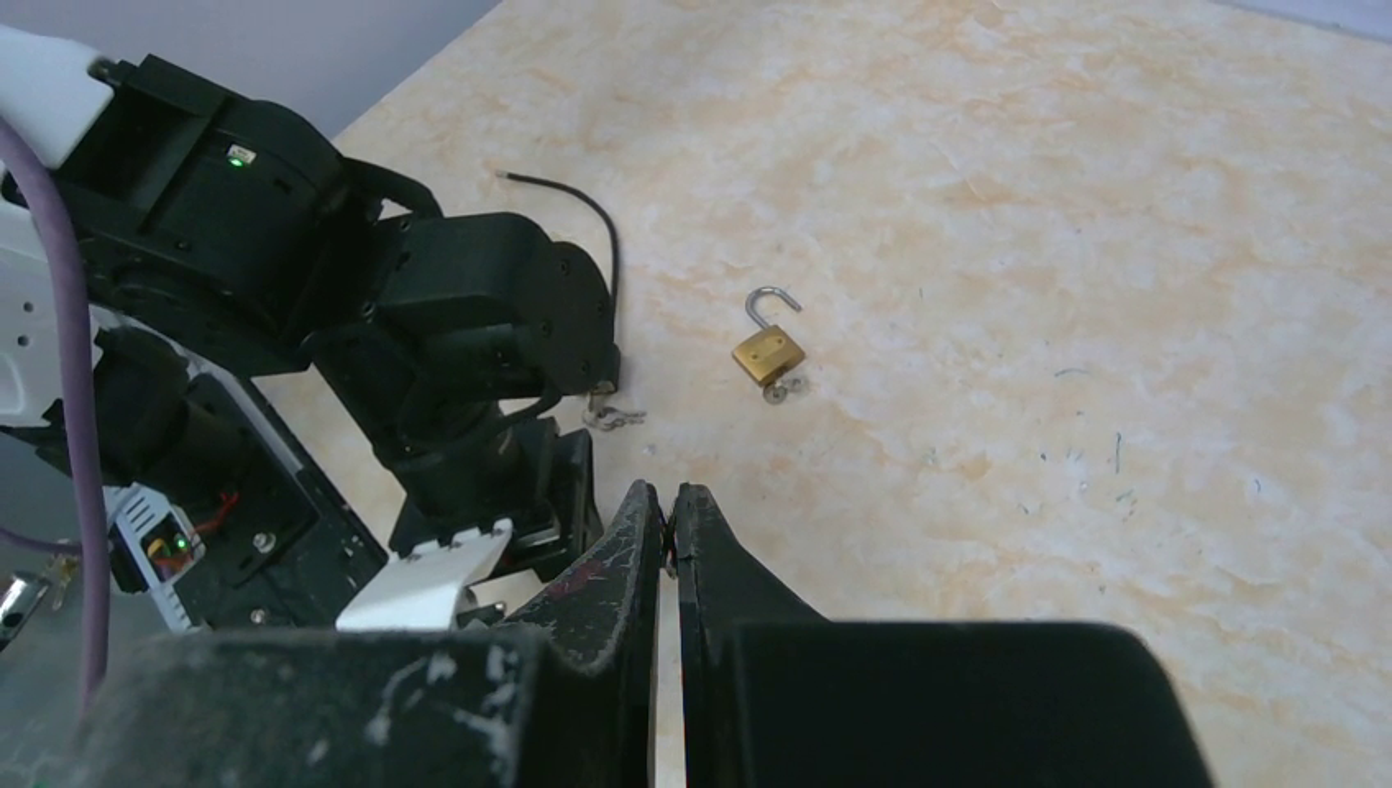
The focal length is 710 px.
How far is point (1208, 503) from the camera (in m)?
0.370
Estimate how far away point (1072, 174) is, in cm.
48.7
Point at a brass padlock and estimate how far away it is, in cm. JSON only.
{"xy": [765, 353], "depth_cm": 45.9}
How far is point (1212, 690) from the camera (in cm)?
33.1
